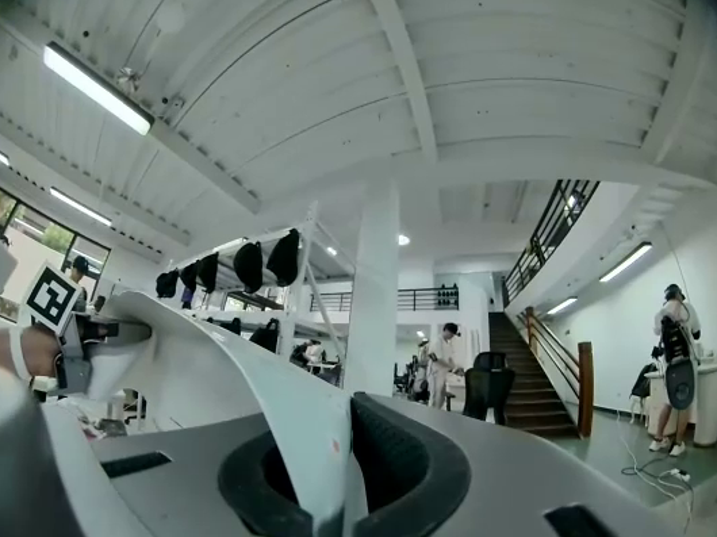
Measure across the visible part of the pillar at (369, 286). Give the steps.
Actual span: about 25.8 cm
Edge pixels: (354, 285), (397, 289)
Span in the image = sqrt((397 - 354)^2 + (289 - 285)^2) = 43 px
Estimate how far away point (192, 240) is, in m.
2.87
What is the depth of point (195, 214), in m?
2.33
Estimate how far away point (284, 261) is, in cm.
78.9
